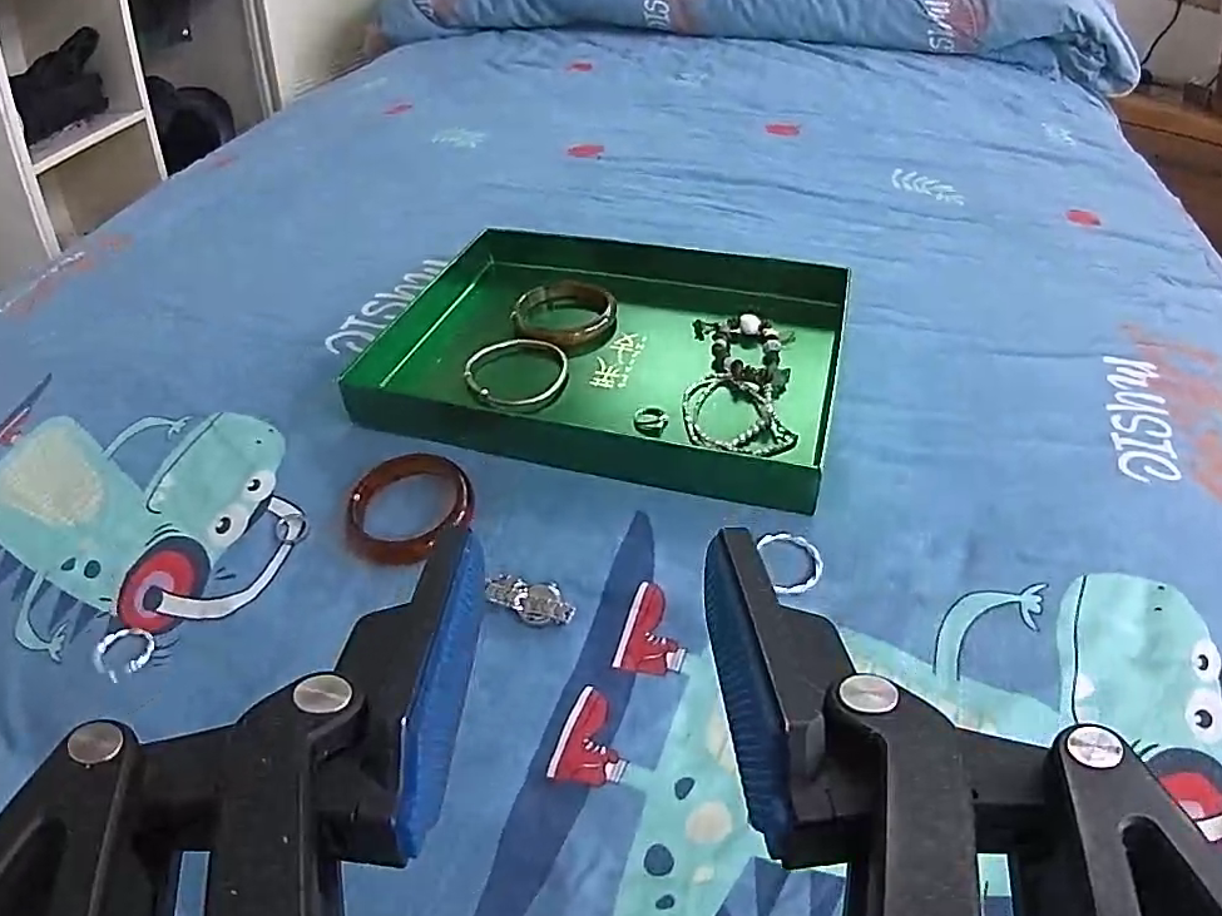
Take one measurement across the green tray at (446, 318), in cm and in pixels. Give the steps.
True size ≈ 30.6 cm
Edge pixels: (394, 319), (831, 392)
Size in pixels = sqrt((831 - 394)^2 + (392 - 319)^2) = 443 px
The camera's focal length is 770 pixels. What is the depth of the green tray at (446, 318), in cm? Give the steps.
Distance = focal length * true size / size in pixels = 770 * 30.6 / 443 = 53.2 cm
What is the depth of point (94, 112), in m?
1.335
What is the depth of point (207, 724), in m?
0.318
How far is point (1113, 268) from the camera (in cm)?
60.9
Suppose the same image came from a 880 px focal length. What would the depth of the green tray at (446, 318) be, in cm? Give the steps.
Distance = focal length * true size / size in pixels = 880 * 30.6 / 443 = 60.8 cm
